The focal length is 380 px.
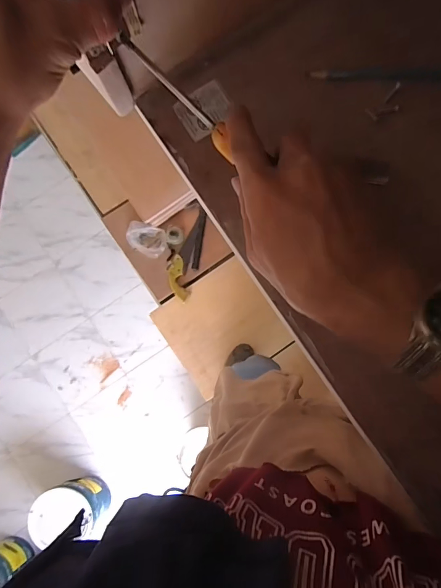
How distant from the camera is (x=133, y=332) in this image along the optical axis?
1.971m

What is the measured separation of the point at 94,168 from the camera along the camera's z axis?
142.8 centimetres

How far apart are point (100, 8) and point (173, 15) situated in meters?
0.072

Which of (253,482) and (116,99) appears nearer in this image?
(253,482)

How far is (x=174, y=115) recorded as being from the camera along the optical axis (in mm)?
351

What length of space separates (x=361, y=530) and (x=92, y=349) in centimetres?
199.1

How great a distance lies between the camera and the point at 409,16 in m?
0.357

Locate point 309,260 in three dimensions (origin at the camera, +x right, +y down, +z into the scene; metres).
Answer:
(0.053, -0.017, 0.220)

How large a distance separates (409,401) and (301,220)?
0.589 ft

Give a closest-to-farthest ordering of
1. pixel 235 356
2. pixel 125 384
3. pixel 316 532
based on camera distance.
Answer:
1. pixel 316 532
2. pixel 235 356
3. pixel 125 384

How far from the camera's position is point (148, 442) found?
6.114ft

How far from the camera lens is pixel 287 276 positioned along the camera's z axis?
23.1cm

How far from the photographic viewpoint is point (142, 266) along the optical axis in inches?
53.38

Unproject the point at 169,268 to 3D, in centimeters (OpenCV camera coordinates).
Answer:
(-16.7, -7.1, 134.6)

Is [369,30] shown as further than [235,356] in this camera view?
No

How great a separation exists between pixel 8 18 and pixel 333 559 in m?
0.370

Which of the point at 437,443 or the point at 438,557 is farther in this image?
the point at 437,443

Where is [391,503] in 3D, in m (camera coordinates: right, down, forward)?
(0.139, 0.172, 0.271)

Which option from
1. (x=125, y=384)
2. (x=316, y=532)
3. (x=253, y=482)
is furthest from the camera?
(x=125, y=384)

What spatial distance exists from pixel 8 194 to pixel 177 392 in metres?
1.373

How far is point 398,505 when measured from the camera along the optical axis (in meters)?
0.270

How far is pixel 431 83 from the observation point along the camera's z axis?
0.339 meters
